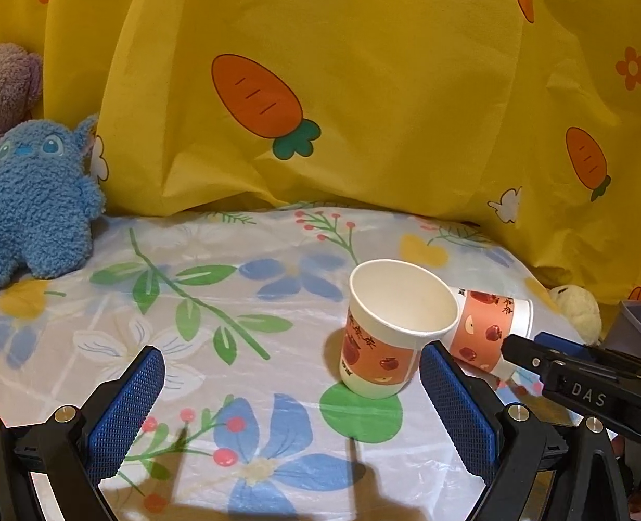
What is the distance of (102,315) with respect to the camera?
21.6 centimetres

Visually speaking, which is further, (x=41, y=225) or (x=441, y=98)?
(x=441, y=98)

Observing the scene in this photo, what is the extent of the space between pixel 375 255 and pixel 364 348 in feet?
0.583

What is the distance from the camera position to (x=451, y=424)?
0.276 feet

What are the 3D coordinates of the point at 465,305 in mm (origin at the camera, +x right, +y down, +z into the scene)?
(114, 35, 229)

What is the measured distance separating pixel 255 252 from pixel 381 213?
0.182 m

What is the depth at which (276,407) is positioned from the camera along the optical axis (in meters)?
0.190

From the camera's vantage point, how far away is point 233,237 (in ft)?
1.102

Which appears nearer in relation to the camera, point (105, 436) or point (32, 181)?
point (105, 436)

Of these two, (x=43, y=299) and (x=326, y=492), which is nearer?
(x=326, y=492)

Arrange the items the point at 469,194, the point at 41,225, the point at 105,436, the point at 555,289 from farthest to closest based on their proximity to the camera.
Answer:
the point at 555,289 > the point at 469,194 > the point at 41,225 > the point at 105,436

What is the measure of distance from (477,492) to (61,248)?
397 millimetres

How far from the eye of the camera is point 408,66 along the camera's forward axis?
28.9 cm

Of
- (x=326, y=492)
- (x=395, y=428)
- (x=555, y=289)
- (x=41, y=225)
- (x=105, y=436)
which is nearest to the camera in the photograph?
(x=105, y=436)

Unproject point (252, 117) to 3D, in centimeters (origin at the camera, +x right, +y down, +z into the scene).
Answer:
(-8.1, -17.6, 35.7)

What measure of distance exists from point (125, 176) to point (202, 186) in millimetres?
90

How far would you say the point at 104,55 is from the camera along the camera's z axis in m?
0.250

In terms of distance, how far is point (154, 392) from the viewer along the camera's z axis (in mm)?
95

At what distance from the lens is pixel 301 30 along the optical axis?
29.9 centimetres

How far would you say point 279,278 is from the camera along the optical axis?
30.2cm

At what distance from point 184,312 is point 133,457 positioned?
0.130 metres

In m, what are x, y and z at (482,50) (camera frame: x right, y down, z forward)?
(0.175, -0.216, 0.245)

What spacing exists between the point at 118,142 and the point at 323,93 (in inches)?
9.50
